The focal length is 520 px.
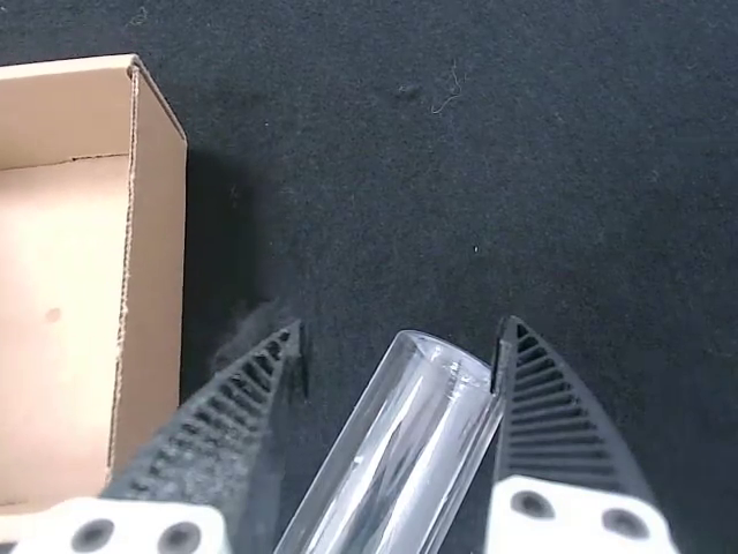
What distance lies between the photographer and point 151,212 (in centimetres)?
18.5

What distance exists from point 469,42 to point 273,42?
0.093 metres

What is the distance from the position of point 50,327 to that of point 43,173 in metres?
0.072

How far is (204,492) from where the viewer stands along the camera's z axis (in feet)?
0.270

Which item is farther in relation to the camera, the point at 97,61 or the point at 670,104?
the point at 670,104

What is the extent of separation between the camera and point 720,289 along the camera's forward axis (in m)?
0.198

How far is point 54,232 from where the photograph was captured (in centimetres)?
22.5

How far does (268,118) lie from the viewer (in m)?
0.238

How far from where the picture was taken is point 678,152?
21.8cm

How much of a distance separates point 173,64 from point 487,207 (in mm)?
164

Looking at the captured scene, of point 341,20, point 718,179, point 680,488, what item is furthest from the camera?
point 341,20

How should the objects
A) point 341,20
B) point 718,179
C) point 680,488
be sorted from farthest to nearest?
point 341,20 > point 718,179 > point 680,488

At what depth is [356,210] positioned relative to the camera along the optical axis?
219 millimetres

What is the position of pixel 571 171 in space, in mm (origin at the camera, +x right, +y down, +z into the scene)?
(87, -41, 218)

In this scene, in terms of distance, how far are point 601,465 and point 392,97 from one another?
0.189m

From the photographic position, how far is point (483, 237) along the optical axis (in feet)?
0.693

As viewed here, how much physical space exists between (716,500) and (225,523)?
175mm

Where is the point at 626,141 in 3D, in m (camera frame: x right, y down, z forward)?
(0.111, -0.054, 0.222)

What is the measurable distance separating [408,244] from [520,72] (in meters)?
0.098

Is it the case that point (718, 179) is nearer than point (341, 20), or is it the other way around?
point (718, 179)

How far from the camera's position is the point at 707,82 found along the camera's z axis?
228 millimetres

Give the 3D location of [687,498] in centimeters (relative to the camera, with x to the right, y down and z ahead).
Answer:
(10.9, 7.7, 17.5)

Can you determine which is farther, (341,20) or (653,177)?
(341,20)
